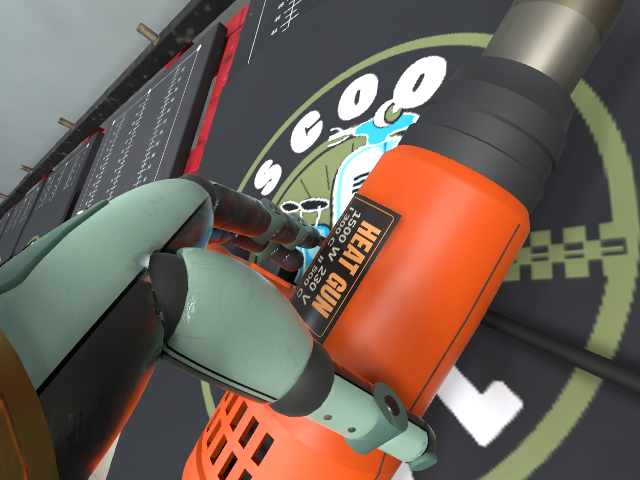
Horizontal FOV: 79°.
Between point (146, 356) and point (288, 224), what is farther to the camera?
point (288, 224)

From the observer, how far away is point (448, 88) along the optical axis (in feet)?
0.453

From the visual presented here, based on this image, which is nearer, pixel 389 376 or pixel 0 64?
pixel 389 376

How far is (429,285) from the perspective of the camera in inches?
4.84

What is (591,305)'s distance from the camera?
0.143m

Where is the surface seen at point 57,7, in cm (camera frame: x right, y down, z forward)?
(-53.1, -47.0, 78.9)

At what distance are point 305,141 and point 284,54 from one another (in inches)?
5.40

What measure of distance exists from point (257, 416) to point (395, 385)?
0.048 meters

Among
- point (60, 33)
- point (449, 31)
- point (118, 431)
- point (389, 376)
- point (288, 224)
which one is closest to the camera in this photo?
point (118, 431)

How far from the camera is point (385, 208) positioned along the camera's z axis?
0.424 ft

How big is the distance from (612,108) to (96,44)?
3.326 feet

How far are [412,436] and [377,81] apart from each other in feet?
0.770

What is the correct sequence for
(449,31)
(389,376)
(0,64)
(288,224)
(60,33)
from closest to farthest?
(389,376) → (288,224) → (449,31) → (60,33) → (0,64)

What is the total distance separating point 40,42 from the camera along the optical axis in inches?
35.03

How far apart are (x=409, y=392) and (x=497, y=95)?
101mm

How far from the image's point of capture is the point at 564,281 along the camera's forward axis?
15.1 centimetres

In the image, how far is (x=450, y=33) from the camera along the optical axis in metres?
0.242

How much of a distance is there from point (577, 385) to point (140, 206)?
0.497 feet

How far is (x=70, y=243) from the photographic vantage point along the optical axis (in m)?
0.068

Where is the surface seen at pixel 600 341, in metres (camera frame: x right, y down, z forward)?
(0.099, 0.036, 0.137)

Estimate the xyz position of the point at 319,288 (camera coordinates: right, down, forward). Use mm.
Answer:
(0, 17, 137)

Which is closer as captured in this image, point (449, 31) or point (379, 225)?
point (379, 225)

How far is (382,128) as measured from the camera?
0.831 feet
